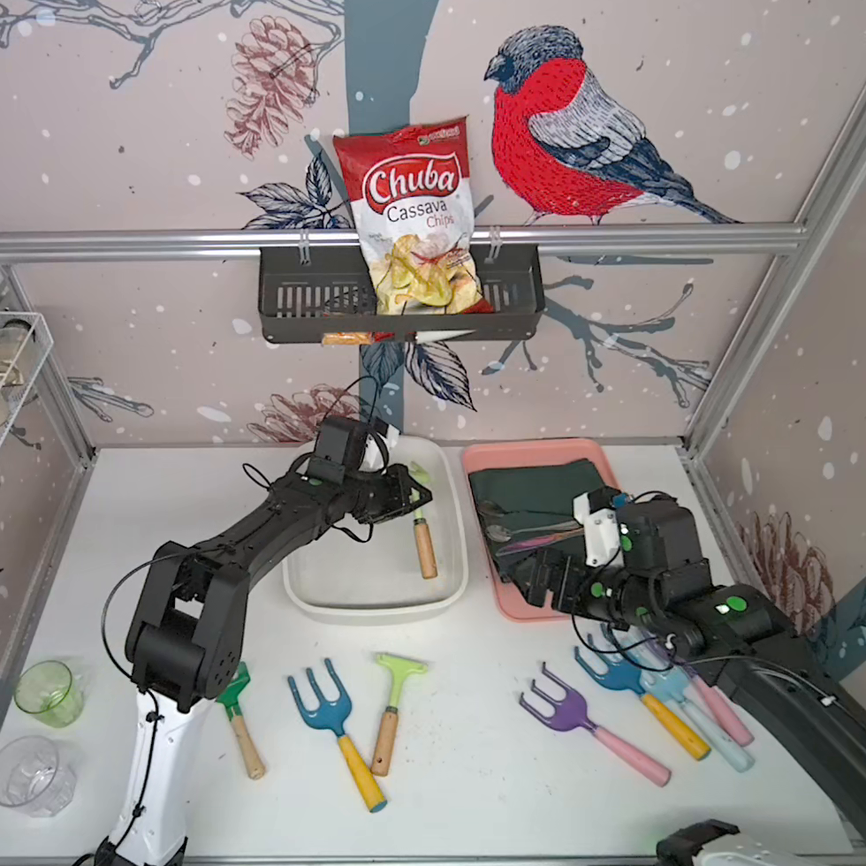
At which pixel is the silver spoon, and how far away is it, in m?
(497, 533), 1.069 m
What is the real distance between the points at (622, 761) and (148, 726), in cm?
61.5
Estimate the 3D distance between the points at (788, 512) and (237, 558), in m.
0.90
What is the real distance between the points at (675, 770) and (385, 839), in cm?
39.3
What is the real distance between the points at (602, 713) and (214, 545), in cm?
60.4
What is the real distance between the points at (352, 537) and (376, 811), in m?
0.35
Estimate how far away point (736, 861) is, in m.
0.60
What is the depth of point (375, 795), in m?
0.81
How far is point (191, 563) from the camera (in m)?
0.61
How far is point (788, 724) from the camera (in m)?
0.49
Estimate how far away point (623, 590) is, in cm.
64.9
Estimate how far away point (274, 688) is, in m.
0.92
